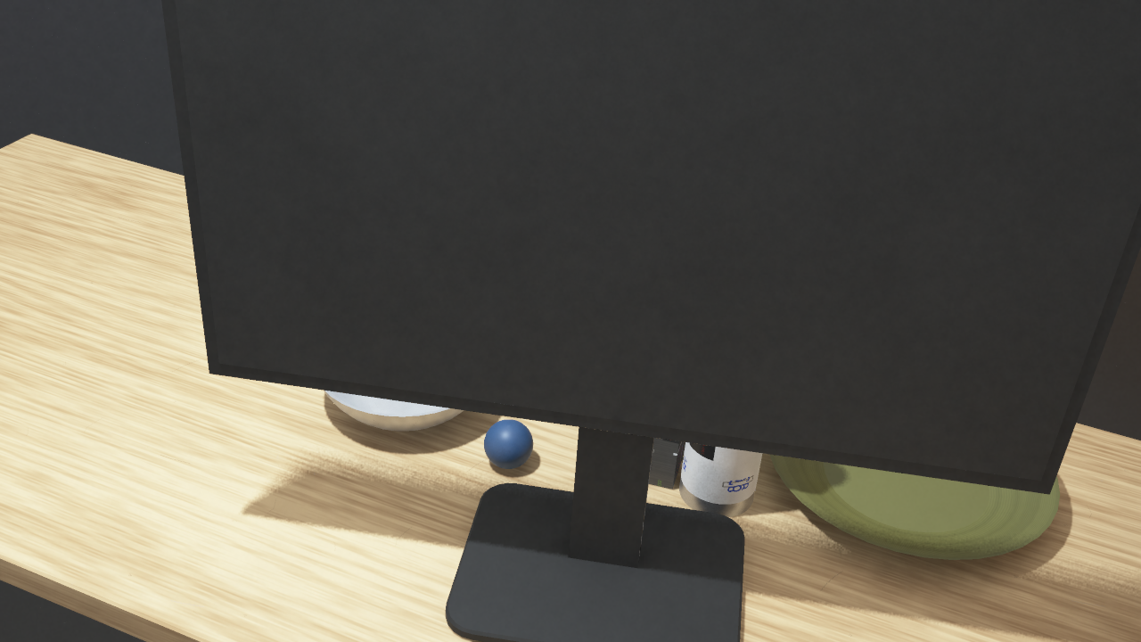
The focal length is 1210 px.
Operator: Check which of the monitor near (668, 249) and the ball near (508, 444) is farther from the camera.
A) the ball
B) the monitor
Robot: A
Operator: Is the point at (504, 578) nearer to the camera than the point at (316, 390), or the other way round?
A) the point at (316, 390)
B) the point at (504, 578)
Robot: B
Operator: Compared with the point at (1115, 156), is the point at (658, 493) farther from the camera?
A) Yes
B) No
Robot: A
Operator: Tell me: the point at (446, 212) or the point at (844, 7), which is nearer the camera?
A) the point at (844, 7)
B) the point at (446, 212)
Robot: A
Operator: How far does the point at (628, 500) lie from the point of view of this shot?
A) 21.3 in
B) 101.4 in
C) 35.8 in
D) 60.3 in
Robot: C
